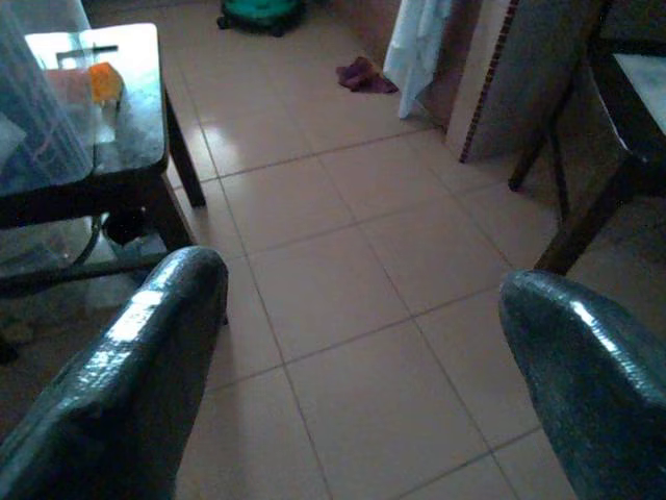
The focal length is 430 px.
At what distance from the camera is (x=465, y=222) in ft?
3.389

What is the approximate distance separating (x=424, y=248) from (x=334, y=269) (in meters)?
0.214

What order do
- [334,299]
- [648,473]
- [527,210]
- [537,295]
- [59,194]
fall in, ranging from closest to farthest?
[648,473] < [537,295] < [59,194] < [334,299] < [527,210]

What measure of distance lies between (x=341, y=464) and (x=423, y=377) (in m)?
0.216

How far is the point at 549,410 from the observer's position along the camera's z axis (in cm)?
8.3

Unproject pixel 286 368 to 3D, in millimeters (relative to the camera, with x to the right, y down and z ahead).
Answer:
(-95, 232, 812)

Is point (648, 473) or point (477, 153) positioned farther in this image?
point (477, 153)

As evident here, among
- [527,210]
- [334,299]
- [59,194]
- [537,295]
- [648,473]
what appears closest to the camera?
[648,473]

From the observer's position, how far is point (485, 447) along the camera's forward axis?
73.8cm

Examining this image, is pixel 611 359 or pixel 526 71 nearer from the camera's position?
pixel 611 359

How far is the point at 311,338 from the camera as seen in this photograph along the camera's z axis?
84.8 cm

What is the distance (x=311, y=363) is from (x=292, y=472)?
191mm

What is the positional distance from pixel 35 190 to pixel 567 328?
56.3cm

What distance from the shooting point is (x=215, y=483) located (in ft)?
2.274

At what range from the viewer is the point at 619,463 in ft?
0.211

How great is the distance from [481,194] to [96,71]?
2.862 ft

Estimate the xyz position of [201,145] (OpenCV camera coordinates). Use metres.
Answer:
(-0.377, -0.282, 1.192)

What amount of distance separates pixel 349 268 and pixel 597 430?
877mm

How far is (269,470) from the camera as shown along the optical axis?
707 mm

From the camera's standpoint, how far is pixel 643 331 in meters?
0.068

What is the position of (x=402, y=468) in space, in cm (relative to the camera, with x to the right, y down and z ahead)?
(11.1, 37.4, 71.5)

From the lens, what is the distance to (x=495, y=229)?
3.348 ft

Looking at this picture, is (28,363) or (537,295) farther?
(28,363)
